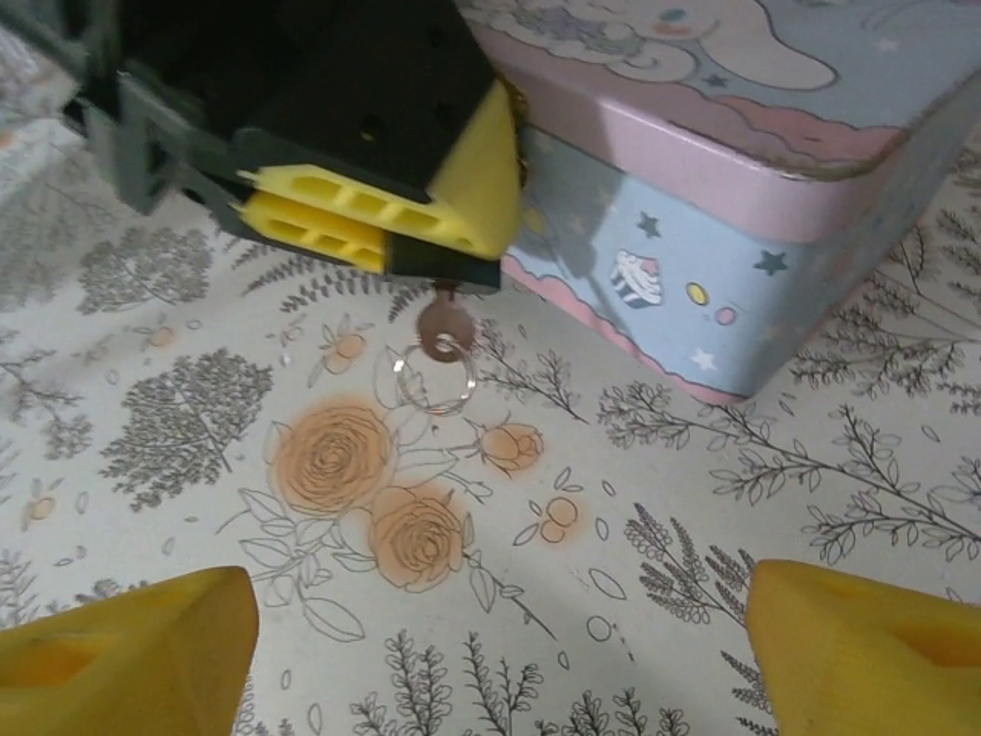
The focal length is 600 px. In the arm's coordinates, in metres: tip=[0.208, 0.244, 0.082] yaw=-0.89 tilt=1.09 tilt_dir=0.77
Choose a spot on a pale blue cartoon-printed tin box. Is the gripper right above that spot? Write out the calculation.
Pale blue cartoon-printed tin box: at (733, 154)
Going straight down, the gripper lands at: (544, 673)
Gap right in the image ~ 0.050 m
Gap up in the image ~ 0.076 m
Image right, in the arm's axes = (cos(yaw), sin(yaw)) = (cos(-0.89), sin(-0.89)) = (0.629, -0.777)
Image up, in the arm's axes = (-sin(yaw), cos(yaw)) = (0.777, 0.629)
Move = gap right * image right + gap up * image up = 0.050 * (0.629, -0.777) + 0.076 * (0.777, 0.629) = (0.091, 0.009) m
Target = tip + move = (0.208, 0.244) + (0.091, 0.009) = (0.299, 0.253) m
Distance to move = sqrt(0.091**2 + 0.009**2) = 0.091 m
Lined up (within 0.02 m)? 0.091 >= 0.02, so no
